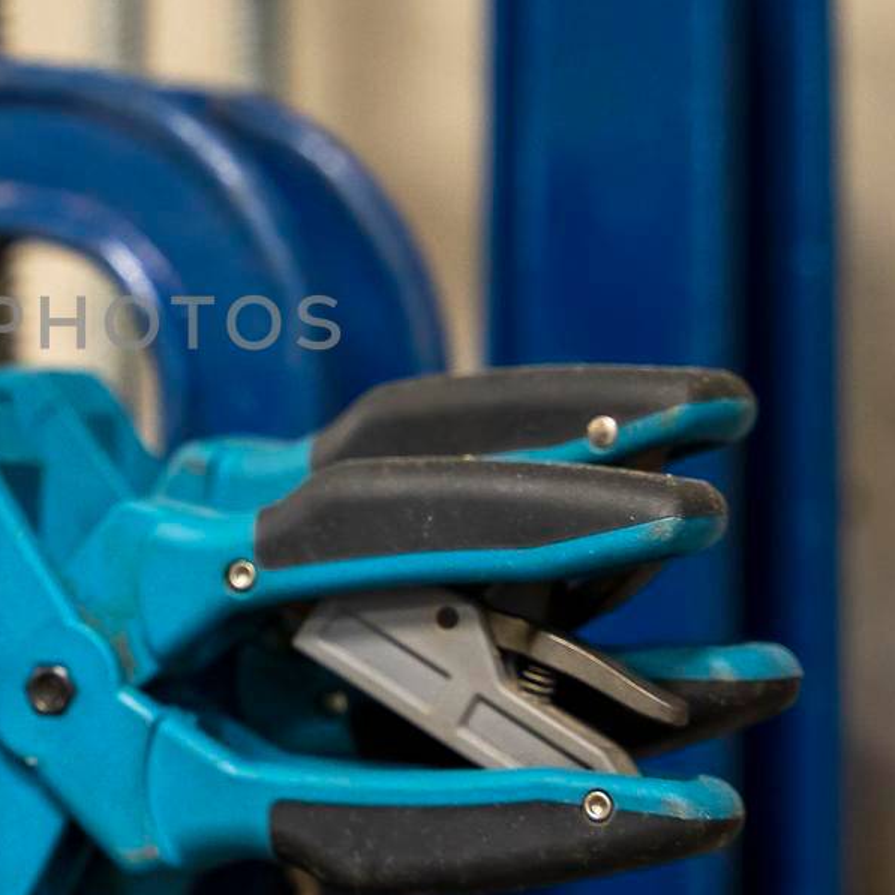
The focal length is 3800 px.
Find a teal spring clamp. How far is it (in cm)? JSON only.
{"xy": [240, 636], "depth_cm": 61.3}
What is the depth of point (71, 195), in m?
0.790
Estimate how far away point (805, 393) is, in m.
0.802
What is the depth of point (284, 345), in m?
0.764
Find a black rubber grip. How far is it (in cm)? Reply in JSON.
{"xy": [463, 507], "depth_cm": 56.7}
